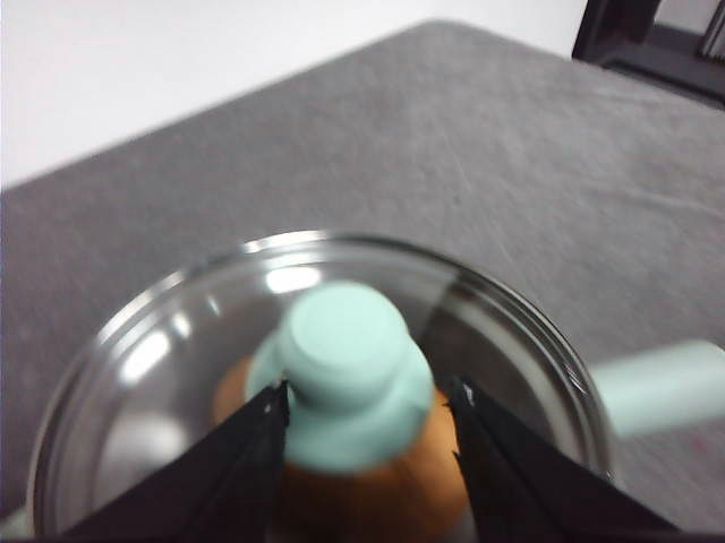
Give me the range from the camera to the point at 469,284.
19.9 centimetres
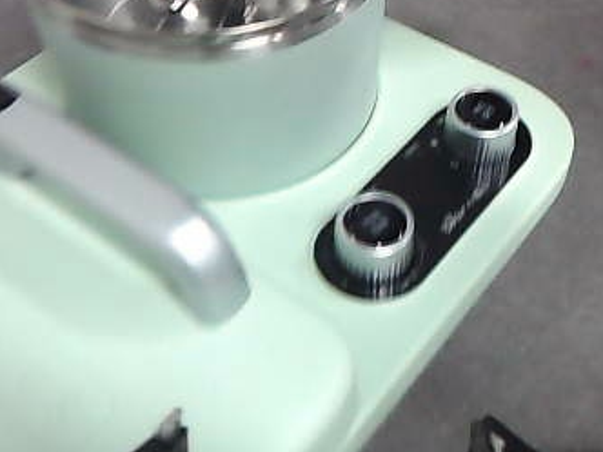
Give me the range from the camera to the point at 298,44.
31.7 centimetres
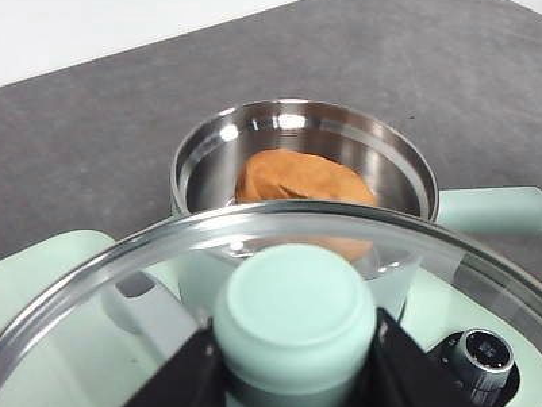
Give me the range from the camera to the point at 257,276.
11.0 centimetres
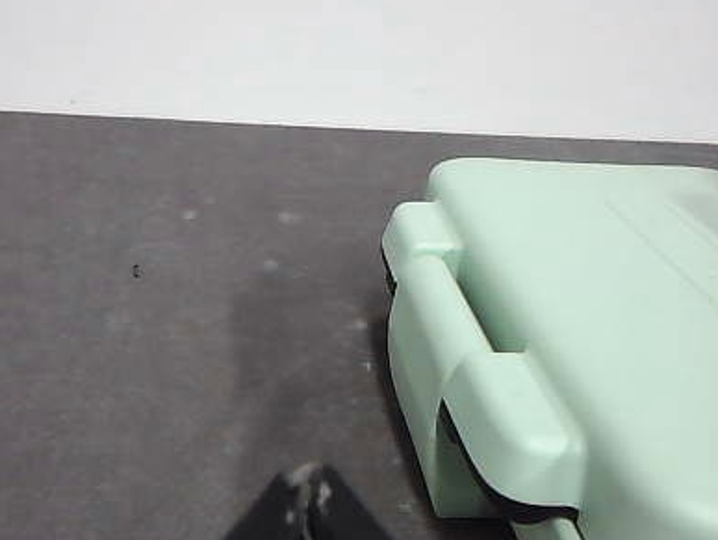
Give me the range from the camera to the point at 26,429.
31.9 centimetres
